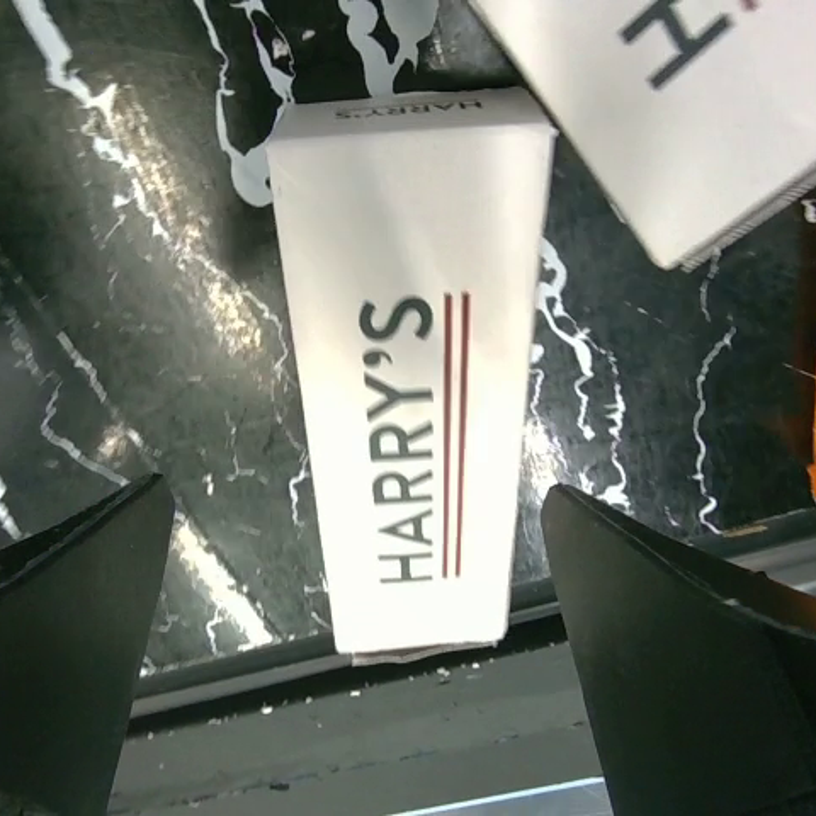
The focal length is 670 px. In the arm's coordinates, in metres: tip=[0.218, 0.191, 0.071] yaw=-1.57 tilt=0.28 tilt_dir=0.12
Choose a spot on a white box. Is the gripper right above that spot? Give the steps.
White box: at (410, 196)
Where the gripper would land: (354, 436)
Error right in the image: about 0.012 m
Error up in the image: about 0.061 m
Image right, in the arm's axes = (cos(yaw), sin(yaw)) = (cos(-1.57), sin(-1.57)) = (0.001, -1.000)
Image up, in the arm's axes = (-sin(yaw), cos(yaw)) = (1.000, 0.001)
Move = error right * image right + error up * image up = 0.012 * (0.001, -1.000) + 0.061 * (1.000, 0.001) = (0.061, -0.012) m
Goal = tip + move = (0.218, 0.191) + (0.061, -0.012) = (0.279, 0.179) m
Length of the move = sqrt(0.061^2 + (-0.012)^2) = 0.062 m
Lined up (within 0.02 m)? 0.062 >= 0.02, so no
